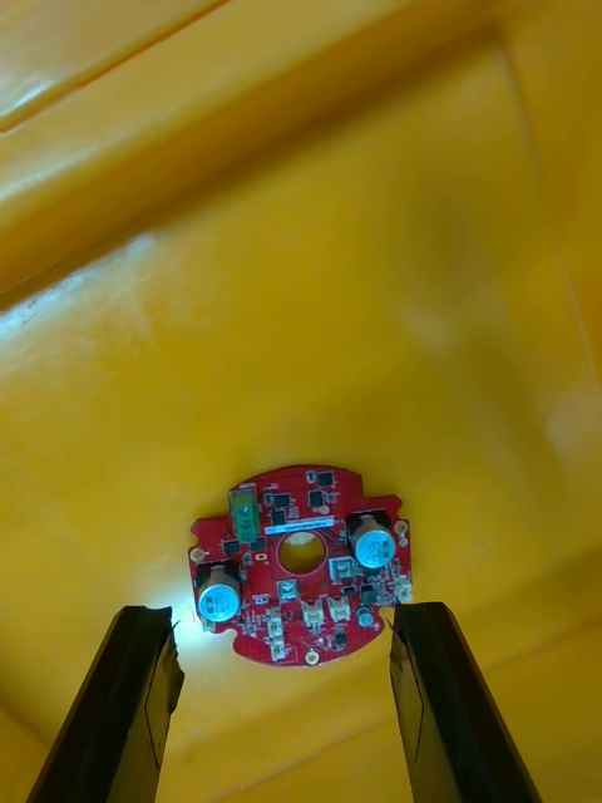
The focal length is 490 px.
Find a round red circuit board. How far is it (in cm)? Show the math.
Location: (302, 584)
Edges: (190, 566), (410, 566)
Span in pixels = 410 - 190 = 220 px
Actual span ≈ 9.2 cm
Distance from the camera = focal length · actual span / span in pixels = 490 · 9.2 / 220 = 20.5 cm
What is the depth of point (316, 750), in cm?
25.4
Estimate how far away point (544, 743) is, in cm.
22.6
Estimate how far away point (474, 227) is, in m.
0.173
